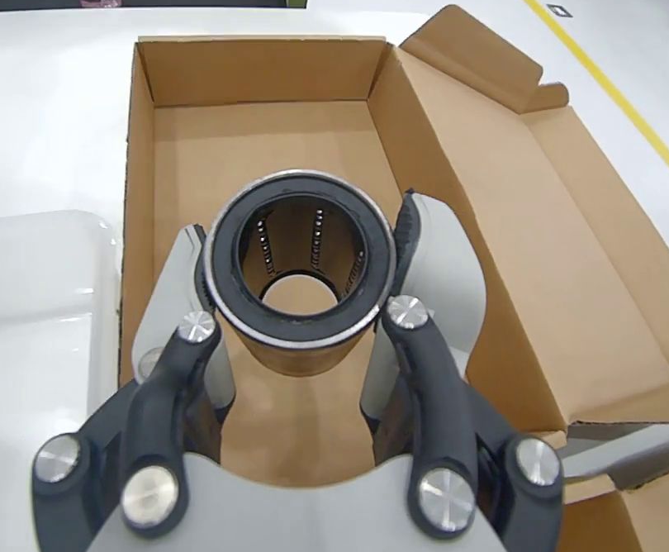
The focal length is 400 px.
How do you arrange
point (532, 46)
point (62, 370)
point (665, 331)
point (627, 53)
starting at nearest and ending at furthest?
point (62, 370) → point (665, 331) → point (532, 46) → point (627, 53)

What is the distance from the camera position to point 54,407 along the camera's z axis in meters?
0.232

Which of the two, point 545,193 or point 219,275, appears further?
point 545,193

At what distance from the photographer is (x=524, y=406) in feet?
0.770

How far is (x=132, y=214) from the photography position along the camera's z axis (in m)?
0.231

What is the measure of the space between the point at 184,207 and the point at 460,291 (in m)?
0.253

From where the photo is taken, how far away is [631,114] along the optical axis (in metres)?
1.571

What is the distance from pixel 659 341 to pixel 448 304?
35.3 cm

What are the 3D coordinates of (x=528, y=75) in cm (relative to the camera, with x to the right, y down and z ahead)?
(20.7, -21.3, 40.0)

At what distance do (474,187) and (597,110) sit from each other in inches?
66.71

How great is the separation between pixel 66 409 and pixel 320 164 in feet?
0.825

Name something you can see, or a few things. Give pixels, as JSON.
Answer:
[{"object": "black linear bearing", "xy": [302, 280]}]

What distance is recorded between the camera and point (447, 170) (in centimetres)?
27.9

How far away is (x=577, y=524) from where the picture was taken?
0.740 ft

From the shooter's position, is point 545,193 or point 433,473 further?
point 545,193

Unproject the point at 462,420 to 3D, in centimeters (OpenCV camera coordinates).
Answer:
(2.2, 2.5, 7.3)

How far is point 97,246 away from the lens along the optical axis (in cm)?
17.6

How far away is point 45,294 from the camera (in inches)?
9.04
